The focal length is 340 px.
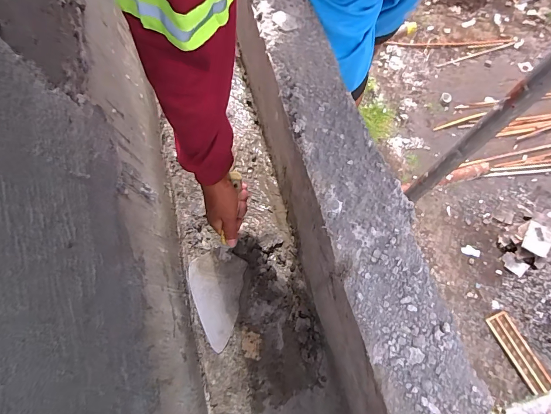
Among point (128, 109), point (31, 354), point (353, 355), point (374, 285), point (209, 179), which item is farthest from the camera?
point (128, 109)

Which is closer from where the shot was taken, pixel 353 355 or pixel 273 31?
pixel 353 355

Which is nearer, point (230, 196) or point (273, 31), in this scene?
point (273, 31)

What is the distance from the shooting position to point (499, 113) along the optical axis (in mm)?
671

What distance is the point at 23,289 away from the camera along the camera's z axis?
22.3 centimetres

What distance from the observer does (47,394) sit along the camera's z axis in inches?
8.75

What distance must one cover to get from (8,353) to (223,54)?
340 mm

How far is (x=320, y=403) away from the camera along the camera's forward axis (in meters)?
0.58

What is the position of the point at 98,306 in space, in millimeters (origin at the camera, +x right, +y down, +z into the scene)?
(-167, 94, 321)

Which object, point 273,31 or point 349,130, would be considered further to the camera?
point 273,31

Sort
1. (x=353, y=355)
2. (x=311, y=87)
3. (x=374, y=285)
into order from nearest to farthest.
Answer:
1. (x=374, y=285)
2. (x=353, y=355)
3. (x=311, y=87)

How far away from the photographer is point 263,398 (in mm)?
585

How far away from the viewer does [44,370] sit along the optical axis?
0.744 ft

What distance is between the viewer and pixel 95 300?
1.039 ft

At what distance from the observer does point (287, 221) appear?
666 mm

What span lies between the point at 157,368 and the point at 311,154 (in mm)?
333

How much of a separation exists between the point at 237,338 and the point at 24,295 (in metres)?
0.45

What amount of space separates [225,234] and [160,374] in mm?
228

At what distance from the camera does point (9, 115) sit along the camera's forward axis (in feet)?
0.83

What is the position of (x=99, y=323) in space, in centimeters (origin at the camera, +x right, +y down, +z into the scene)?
(-16.3, 10.8, 31.6)

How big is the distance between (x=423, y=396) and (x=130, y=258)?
1.213 feet

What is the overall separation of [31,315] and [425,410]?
0.34 m

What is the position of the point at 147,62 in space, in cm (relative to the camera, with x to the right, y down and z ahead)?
(-14.9, -16.8, 39.5)
